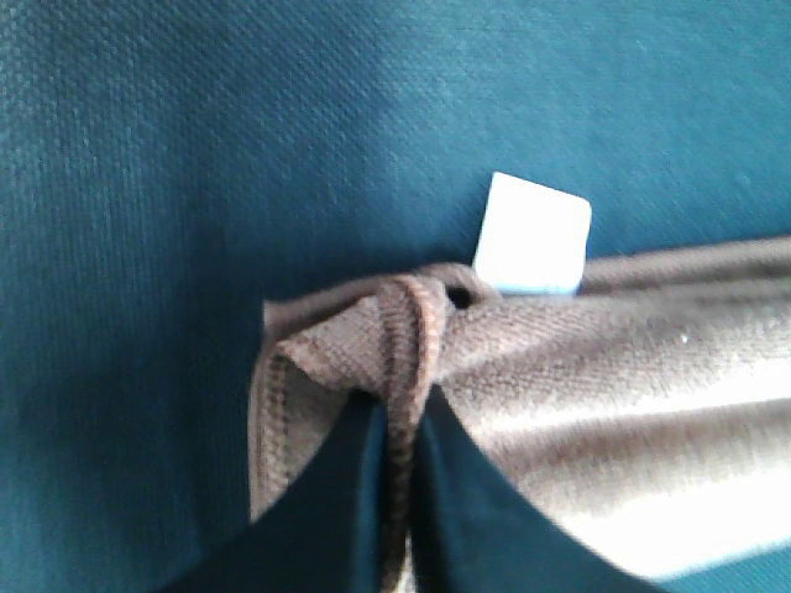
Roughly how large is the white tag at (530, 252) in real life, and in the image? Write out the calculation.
Physical size ≈ 2.7 cm
Edge pixels: (521, 292), (546, 187)
Size in the image = √((546 − 521)² + (292 − 187)²) = 108 px
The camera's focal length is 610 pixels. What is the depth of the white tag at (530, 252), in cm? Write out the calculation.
Depth = focal length × physical size ÷ size in the image = 610 × 2.7 ÷ 108 = 15.2 cm
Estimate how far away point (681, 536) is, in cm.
15.3
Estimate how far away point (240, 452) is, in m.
0.14
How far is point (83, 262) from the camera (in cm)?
12.8
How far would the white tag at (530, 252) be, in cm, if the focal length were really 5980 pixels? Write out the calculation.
Depth = focal length × physical size ÷ size in the image = 5980 × 2.7 ÷ 108 = 149.5 cm
